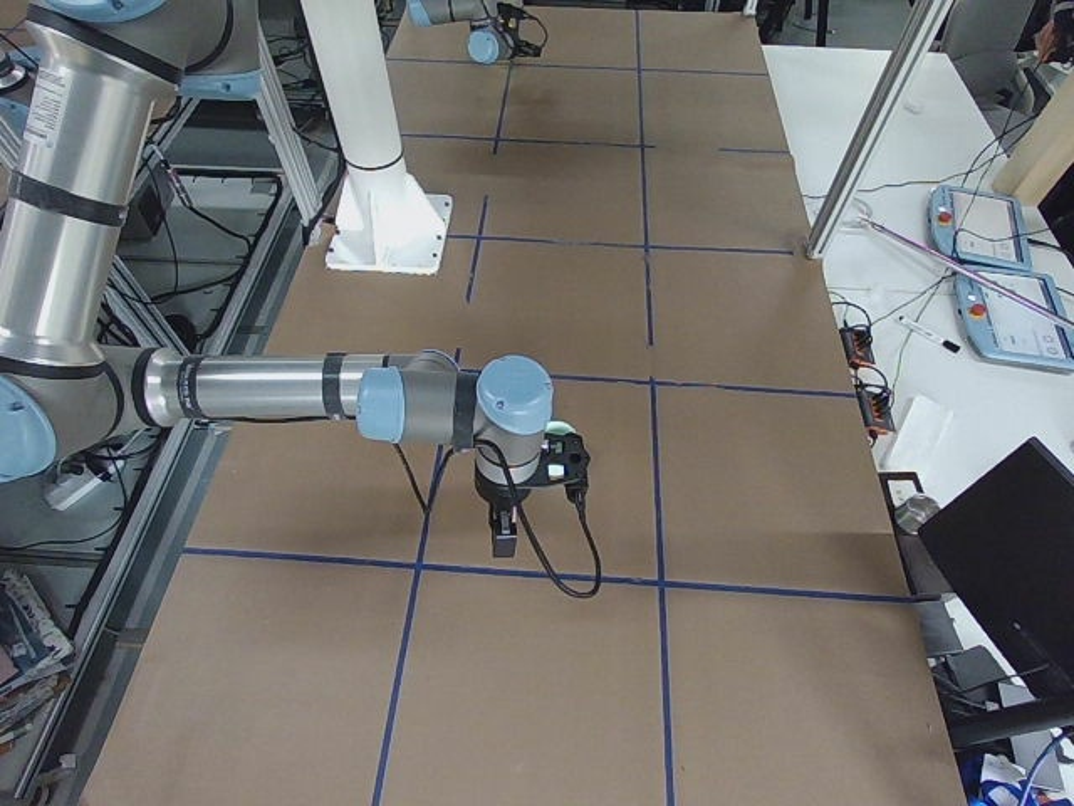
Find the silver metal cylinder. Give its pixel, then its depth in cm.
(915, 511), 109.8 cm
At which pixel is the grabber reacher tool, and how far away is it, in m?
(905, 239), 1.636 m
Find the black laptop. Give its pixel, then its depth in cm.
(1006, 543), 82.5 cm
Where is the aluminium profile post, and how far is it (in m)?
(923, 34), 1.020 m
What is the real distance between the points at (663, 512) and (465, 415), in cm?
58.1
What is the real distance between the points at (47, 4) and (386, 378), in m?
0.40
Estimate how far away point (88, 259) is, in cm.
57.5
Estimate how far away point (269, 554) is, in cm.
103.3
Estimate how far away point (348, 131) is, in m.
1.21
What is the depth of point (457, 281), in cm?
139.7
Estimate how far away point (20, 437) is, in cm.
55.4
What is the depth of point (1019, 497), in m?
0.79
